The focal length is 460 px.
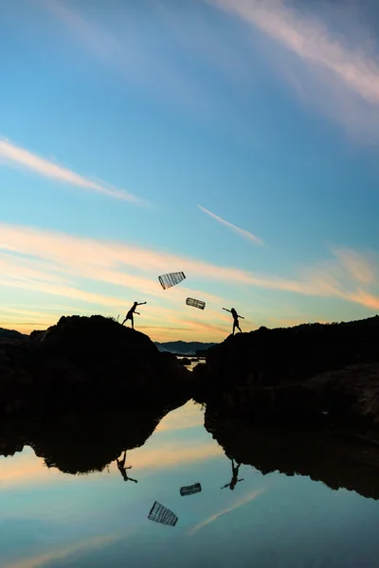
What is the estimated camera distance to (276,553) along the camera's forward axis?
607 cm

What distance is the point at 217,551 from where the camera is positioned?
612 cm

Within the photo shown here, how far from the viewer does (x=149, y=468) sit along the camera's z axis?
1065 cm

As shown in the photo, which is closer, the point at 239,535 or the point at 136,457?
the point at 239,535

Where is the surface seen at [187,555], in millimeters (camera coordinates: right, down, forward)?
(-31, 3565, 6016)

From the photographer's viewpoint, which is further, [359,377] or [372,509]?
[359,377]

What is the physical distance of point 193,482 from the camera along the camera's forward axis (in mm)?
9555

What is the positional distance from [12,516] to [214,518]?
328cm

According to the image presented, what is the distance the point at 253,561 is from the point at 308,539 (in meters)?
1.14

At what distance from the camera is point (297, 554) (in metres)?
6.04

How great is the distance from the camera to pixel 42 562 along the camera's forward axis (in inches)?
230

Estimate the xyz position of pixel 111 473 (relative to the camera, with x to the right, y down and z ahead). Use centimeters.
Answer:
(-170, 414, 998)

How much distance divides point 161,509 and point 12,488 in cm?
317

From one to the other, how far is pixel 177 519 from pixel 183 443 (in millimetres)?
6422

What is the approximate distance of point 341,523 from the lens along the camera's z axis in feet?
23.4

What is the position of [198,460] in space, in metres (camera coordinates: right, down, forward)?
(0.23, 4.44, 11.51)

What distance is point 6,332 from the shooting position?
33531 millimetres

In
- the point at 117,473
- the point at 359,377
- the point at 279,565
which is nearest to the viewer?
the point at 279,565

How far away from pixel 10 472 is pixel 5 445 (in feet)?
9.45

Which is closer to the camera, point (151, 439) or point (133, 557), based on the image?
point (133, 557)

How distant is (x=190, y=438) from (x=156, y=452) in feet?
7.41

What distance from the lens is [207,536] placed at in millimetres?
6660

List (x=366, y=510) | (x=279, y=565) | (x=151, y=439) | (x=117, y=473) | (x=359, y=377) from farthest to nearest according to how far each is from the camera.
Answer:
(x=359, y=377) → (x=151, y=439) → (x=117, y=473) → (x=366, y=510) → (x=279, y=565)
